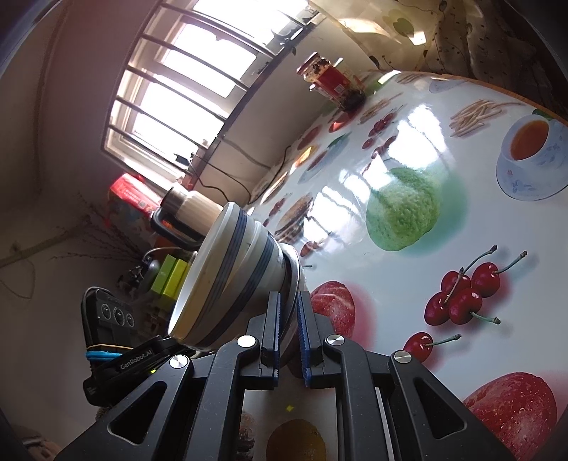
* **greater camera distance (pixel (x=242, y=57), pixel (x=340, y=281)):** pixel (x=242, y=57)
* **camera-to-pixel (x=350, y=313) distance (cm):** 14.5
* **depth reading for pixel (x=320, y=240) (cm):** 22.9
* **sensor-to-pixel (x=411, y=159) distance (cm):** 16.4
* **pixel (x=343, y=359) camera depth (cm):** 6.8
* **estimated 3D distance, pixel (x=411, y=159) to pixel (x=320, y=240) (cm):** 12.5
